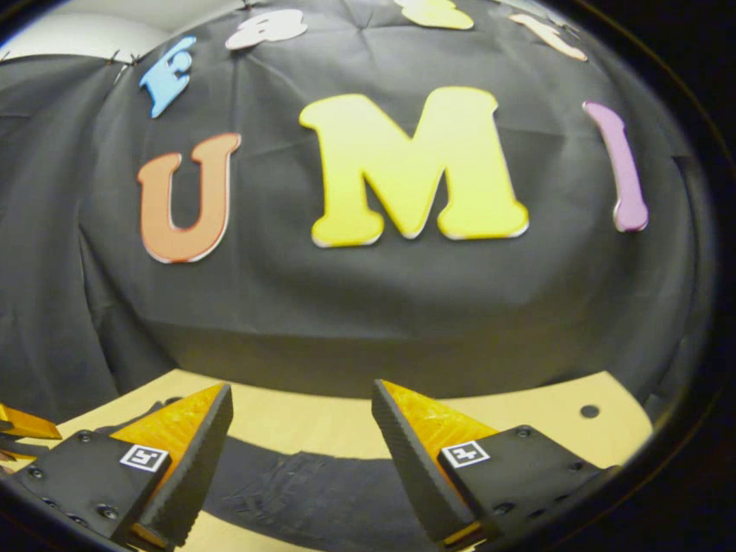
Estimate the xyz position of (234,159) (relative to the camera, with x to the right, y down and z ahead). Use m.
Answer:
(-0.268, -0.286, 0.489)

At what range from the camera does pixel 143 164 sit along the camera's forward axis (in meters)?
0.504

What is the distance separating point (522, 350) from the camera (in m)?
0.507

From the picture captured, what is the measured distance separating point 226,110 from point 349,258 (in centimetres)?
48.1

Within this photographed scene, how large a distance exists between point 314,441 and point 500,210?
2.042ft

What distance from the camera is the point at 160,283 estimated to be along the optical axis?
0.557m

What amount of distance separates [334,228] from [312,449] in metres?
0.497

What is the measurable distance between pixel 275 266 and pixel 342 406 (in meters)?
0.423

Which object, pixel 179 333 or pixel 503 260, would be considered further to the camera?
pixel 179 333

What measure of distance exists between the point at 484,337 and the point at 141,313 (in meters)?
0.843

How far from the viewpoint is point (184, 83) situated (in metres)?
0.454

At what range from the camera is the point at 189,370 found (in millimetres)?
658

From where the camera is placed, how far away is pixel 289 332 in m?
0.545

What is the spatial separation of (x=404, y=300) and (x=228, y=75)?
725mm

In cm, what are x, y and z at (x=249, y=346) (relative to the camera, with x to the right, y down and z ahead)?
(-26.5, 18.7, 57.7)

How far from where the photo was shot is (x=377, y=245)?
0.488m

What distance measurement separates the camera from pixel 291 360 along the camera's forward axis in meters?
0.583

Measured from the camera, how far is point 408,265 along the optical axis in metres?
0.487

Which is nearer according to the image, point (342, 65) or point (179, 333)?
point (342, 65)

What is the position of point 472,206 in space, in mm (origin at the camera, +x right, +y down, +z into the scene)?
(189, -134, 453)
